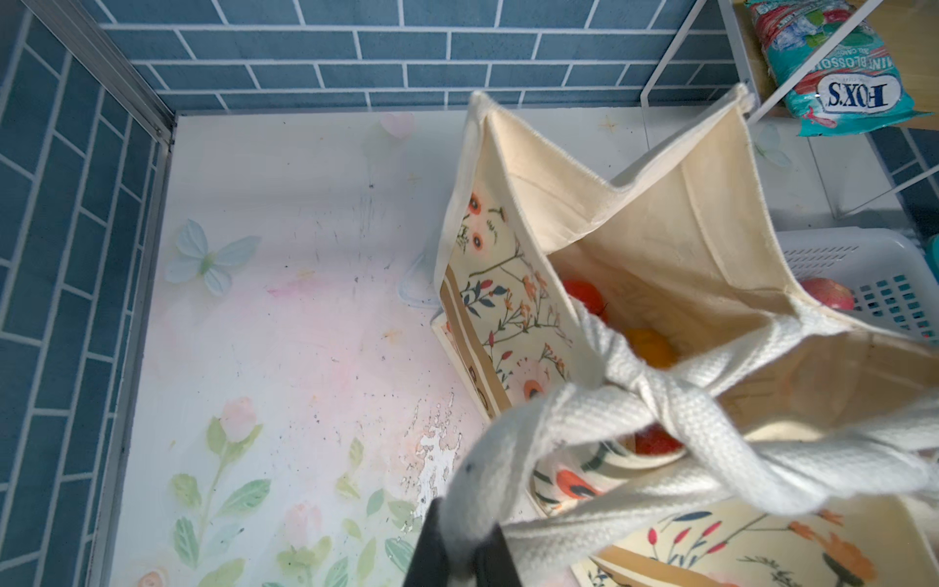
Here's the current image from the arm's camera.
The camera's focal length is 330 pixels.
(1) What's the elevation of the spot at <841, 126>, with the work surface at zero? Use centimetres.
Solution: 17.9
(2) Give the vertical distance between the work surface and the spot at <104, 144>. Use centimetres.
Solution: 2.8
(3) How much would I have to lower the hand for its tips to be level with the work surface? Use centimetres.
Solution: 30.4
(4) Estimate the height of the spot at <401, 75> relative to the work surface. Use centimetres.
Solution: 3.0
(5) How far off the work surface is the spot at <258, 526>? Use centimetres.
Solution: 0.0
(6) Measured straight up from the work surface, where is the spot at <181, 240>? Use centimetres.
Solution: 0.0
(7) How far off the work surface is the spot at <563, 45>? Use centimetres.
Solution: 7.2
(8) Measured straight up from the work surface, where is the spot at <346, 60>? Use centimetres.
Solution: 5.0
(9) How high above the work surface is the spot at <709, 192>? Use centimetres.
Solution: 26.4
